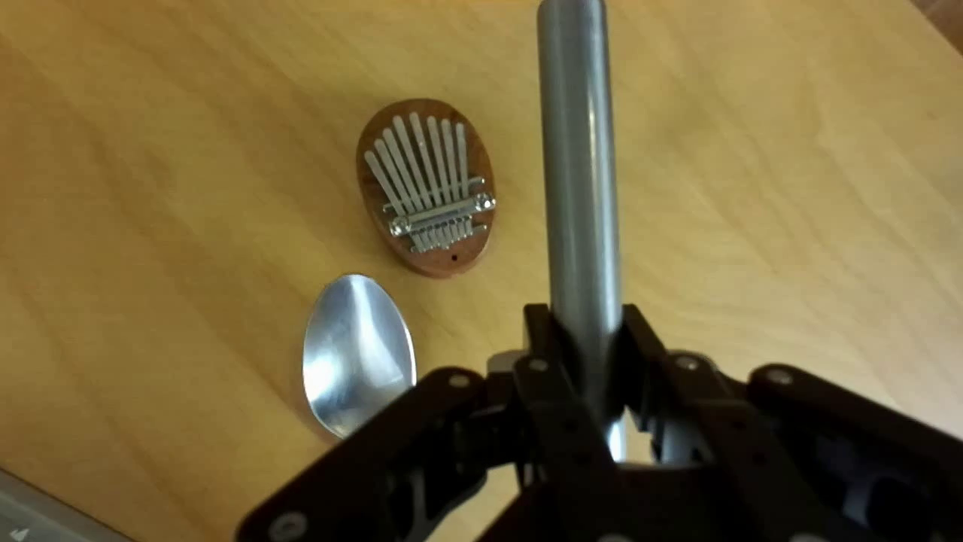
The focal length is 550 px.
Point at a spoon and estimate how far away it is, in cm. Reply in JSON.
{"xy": [359, 351], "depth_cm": 20.8}
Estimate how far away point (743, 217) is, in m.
0.24
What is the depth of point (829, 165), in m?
0.25
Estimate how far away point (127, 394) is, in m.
0.21
